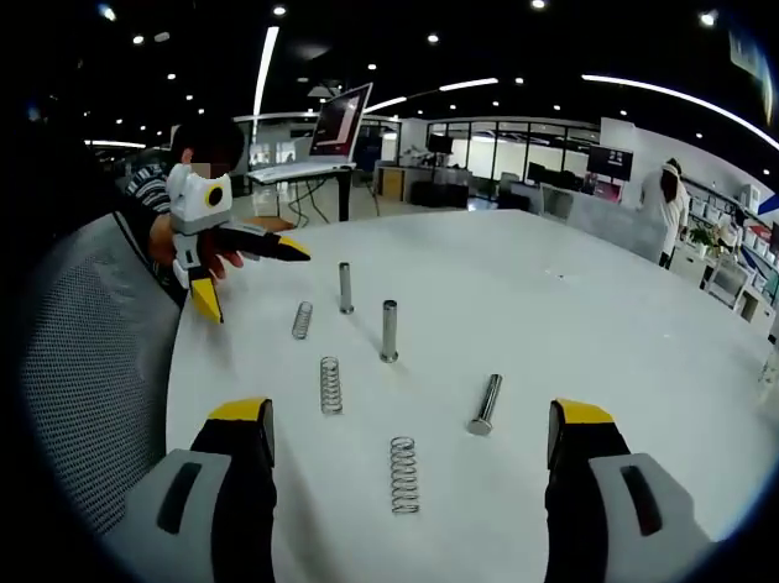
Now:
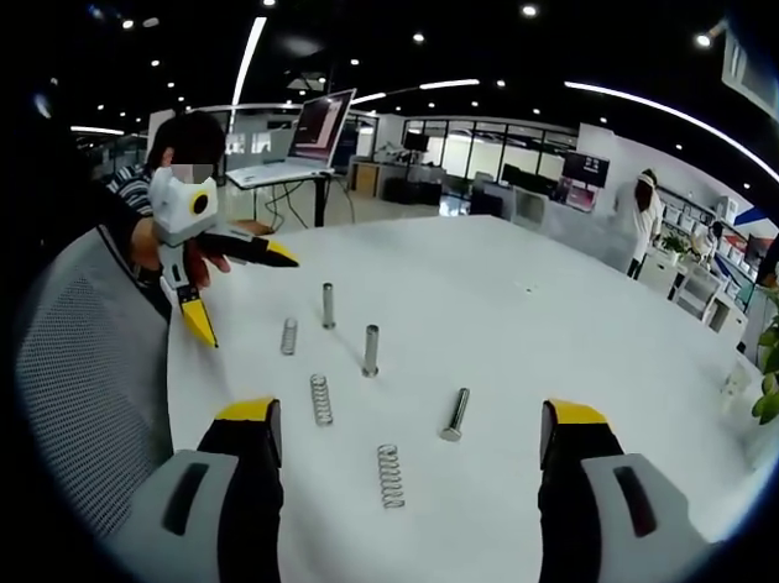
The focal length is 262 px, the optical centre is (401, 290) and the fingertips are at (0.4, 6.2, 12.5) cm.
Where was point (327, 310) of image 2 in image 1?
[344, 294]
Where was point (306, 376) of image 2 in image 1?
[316, 359]
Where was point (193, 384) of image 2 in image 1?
[200, 364]
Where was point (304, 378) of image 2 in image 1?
[315, 362]
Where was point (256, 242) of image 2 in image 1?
[269, 237]
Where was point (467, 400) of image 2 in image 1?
[499, 388]
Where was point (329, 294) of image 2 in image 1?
[346, 275]
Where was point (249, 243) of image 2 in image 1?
[261, 238]
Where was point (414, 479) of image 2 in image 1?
[433, 478]
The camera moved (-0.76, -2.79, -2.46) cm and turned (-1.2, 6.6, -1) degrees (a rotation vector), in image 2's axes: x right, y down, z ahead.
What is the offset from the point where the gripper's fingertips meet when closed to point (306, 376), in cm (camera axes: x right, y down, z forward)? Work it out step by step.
Same point in image 1: (316, 359)
Lens distortion: too large to triangulate
Depth ≈ 24.3 cm
Right of the camera ≈ -9.6 cm
Down from the camera ≈ 8.6 cm
Offset = (right, down, depth) − fingertips = (-9.6, 8.6, 24.3) − (0.4, 6.2, 12.5) = (-10.0, 2.4, 11.8) cm
Between the fingers? no
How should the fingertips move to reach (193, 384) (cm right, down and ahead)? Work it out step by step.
Same point in image 1: (200, 364)
Lens distortion: too large to triangulate
Depth ≈ 19.6 cm
Right of the camera ≈ -21.7 cm
Down from the camera ≈ 9.8 cm
Offset = (right, down, depth) − fingertips = (-21.7, 9.8, 19.6) − (0.4, 6.2, 12.5) = (-22.1, 3.6, 7.1) cm
Between the fingers? no
